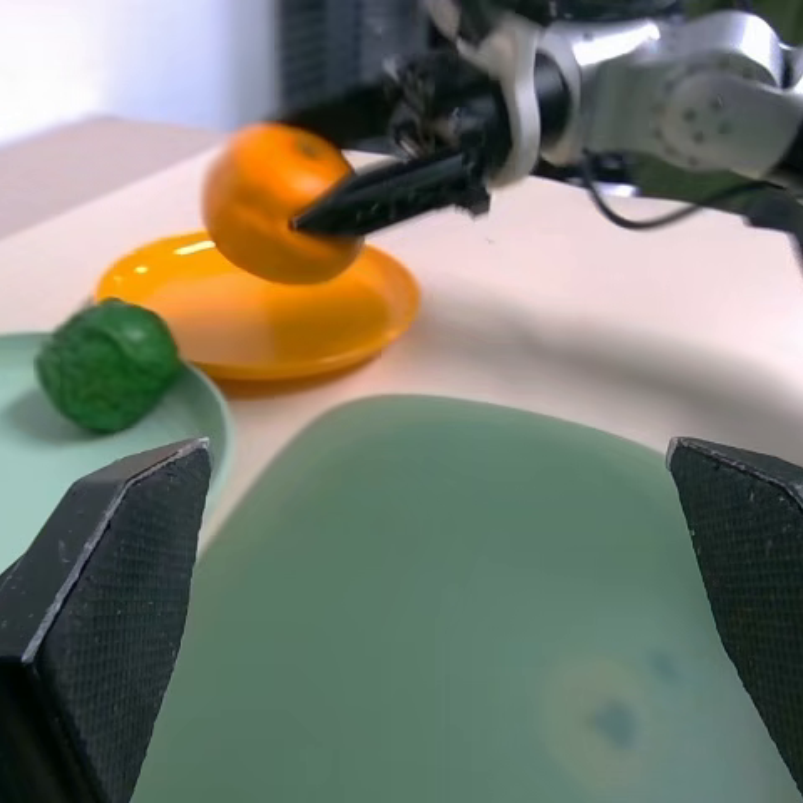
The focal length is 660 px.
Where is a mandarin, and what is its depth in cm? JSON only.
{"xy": [278, 201], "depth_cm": 27.7}
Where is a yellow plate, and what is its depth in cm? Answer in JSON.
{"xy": [350, 320], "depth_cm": 41.2}
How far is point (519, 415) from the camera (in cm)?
33.8
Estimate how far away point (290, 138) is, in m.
0.29
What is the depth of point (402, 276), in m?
0.43
